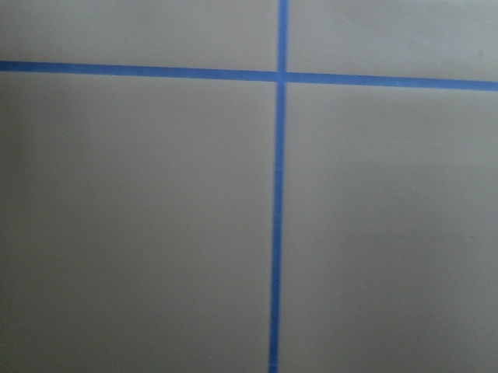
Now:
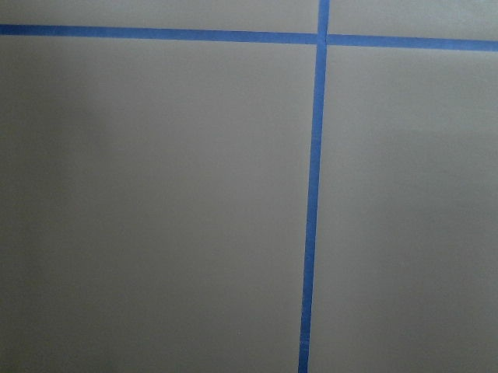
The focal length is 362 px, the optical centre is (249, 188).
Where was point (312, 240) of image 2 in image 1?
[277, 266]
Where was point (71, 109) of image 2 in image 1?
[39, 144]
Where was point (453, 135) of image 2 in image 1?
[404, 165]
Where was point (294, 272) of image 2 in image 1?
[260, 297]
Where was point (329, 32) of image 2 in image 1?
[288, 70]
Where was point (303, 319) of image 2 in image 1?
[270, 343]
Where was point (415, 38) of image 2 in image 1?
[367, 76]
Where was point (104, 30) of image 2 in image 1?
[71, 67]
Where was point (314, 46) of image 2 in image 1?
[274, 83]
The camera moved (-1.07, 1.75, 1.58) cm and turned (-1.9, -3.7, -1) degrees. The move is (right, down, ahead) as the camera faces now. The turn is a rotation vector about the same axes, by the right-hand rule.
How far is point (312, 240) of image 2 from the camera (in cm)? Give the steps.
Match in image 1: (277, 266)
Lens distortion: small
Corrected for the turn = (277, 266) rotated by (1.9, 3.7, 1) degrees = (299, 255)
Disparity in y = 255 - 240 = 15 px
Pixels from centre = 255 - 188 = 67 px
Depth = (focal length · move down - pixels from centre · move ahead) / disparity = (362 · 1.75 - 67 · 1.58) / 15 = (633.5 - 105.86) / 15 = 527.64 / 15 = 35.2 cm
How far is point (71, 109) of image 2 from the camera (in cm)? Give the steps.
Match in image 1: (39, 144)
Lens distortion: small
Corrected for the turn = (39, 144) rotated by (1.9, 3.7, 1) degrees = (69, 130)
Disparity in y = 130 - 109 = 21 px
Pixels from centre = 130 - 188 = -58 px
Depth = (focal length · move down - pixels from centre · move ahead) / disparity = (362 · 1.75 - (-58) · 1.58) / 21 = (633.5 - (-91.64)) / 21 = 725.14 / 21 = 34.5 cm
